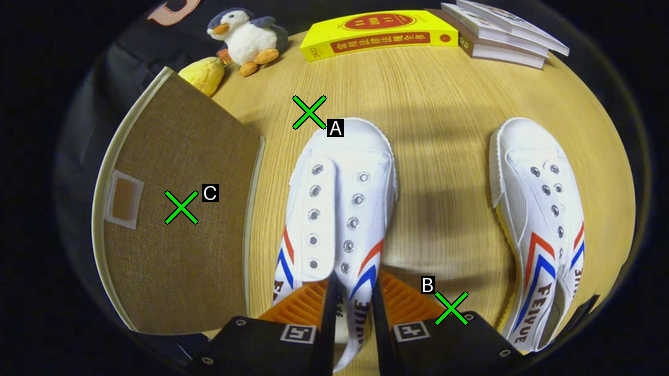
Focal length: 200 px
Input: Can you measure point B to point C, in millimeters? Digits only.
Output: 234
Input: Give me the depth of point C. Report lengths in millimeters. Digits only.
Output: 131
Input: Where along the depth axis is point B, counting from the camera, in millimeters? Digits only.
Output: 115
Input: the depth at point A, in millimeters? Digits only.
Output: 244
